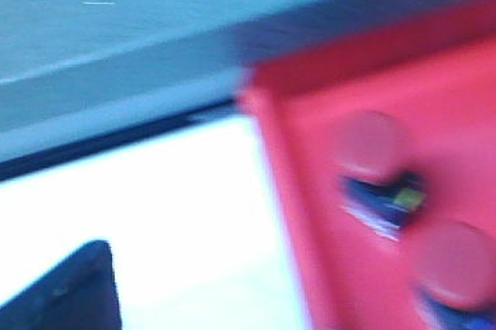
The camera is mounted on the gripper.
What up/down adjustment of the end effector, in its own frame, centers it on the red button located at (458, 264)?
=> 93 mm down
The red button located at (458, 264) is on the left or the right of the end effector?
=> right
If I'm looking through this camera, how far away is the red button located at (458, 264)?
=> 281 mm
